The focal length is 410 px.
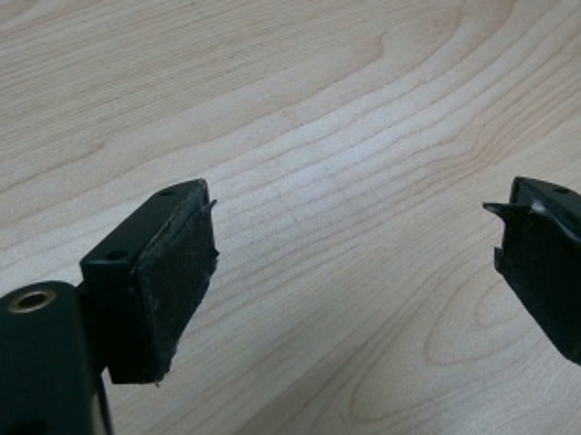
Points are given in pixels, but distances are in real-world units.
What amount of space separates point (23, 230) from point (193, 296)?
8.7 cm

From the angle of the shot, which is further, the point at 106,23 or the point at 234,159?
the point at 106,23

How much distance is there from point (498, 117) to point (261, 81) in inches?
4.16

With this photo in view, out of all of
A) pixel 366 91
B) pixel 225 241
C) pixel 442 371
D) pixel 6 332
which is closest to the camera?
pixel 6 332

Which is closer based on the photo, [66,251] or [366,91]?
[66,251]

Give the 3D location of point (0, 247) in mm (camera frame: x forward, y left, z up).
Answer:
(145, 95, -10)

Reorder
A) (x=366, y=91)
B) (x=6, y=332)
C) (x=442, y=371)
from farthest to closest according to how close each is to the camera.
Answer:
(x=366, y=91) → (x=442, y=371) → (x=6, y=332)

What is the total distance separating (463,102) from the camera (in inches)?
6.90

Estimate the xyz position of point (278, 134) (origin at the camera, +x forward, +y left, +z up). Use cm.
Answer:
(16.6, 0.5, 3.4)

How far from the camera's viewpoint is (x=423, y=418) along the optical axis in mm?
119

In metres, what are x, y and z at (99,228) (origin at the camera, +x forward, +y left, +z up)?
(0.147, 0.065, -0.004)

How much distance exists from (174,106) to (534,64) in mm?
169

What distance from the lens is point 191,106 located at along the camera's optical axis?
0.17m

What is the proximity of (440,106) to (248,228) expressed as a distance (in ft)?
0.33

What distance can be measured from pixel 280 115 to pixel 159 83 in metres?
0.05

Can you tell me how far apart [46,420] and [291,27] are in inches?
7.37

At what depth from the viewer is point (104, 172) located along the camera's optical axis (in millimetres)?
158

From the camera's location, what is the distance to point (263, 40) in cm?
19.0

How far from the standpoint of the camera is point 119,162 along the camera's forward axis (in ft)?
0.52

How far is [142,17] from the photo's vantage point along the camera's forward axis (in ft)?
0.64

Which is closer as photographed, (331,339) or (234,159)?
(331,339)

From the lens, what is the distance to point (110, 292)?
0.07 metres

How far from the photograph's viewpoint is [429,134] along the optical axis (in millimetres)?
167
